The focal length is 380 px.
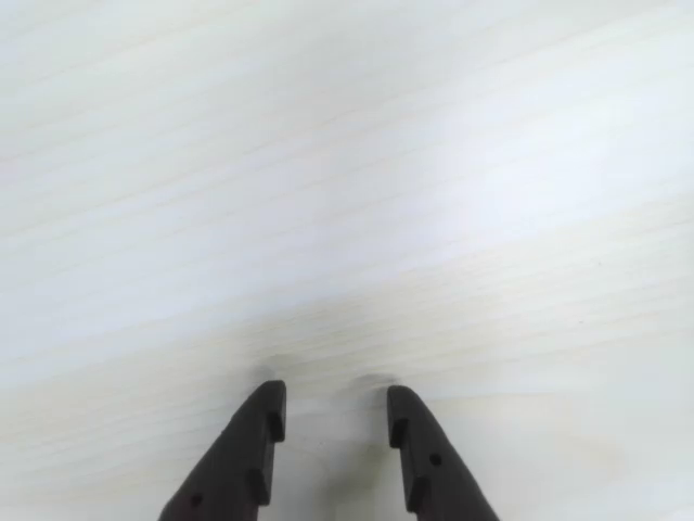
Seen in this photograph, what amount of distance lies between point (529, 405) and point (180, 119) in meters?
0.157

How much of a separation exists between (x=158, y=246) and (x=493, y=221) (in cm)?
11.9

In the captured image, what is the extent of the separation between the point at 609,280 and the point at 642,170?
37mm

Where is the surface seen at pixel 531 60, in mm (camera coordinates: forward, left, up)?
(124, -71, 74)

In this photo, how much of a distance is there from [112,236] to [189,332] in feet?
0.155

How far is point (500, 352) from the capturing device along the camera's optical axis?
12.6cm

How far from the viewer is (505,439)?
0.415 ft

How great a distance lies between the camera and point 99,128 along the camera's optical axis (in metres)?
0.143

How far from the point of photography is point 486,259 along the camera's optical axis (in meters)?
0.126

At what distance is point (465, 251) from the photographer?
0.127m

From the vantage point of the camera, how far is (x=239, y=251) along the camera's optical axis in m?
0.136

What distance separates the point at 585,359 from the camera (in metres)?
0.123

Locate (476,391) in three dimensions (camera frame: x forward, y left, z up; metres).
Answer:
(0.127, -0.054, -0.036)

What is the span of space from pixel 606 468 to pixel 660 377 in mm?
35

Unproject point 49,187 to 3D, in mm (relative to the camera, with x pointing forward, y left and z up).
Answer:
(145, 103, 38)

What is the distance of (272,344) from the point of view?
0.135m

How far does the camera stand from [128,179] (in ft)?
0.463

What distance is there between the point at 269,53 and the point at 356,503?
0.531ft
